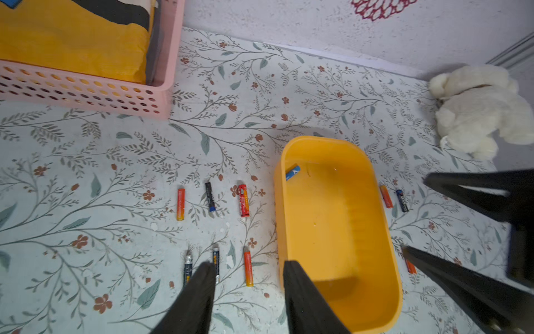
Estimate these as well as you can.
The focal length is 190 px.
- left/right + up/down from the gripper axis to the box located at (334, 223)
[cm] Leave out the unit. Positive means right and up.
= (13.8, -14.2)
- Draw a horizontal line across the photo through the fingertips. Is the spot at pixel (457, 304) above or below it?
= below
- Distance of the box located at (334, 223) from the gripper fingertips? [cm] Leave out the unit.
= 27.0
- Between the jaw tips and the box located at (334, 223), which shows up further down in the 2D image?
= the jaw tips
